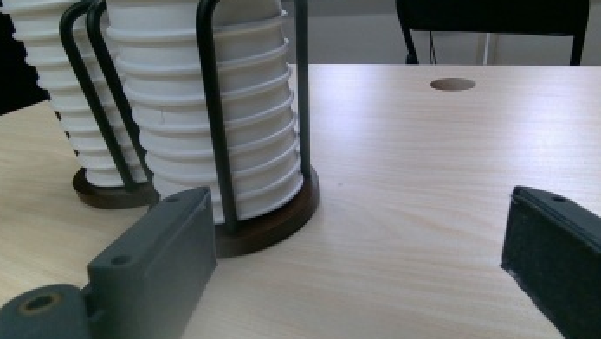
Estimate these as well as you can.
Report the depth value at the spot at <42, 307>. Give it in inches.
That's 2.6in.

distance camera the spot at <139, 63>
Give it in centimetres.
Maybe 17.4cm.

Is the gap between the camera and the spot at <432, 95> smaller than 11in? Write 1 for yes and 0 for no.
0

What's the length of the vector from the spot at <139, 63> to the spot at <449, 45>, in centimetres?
About 149.6cm apart.

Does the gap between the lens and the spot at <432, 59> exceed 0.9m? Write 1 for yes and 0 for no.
1

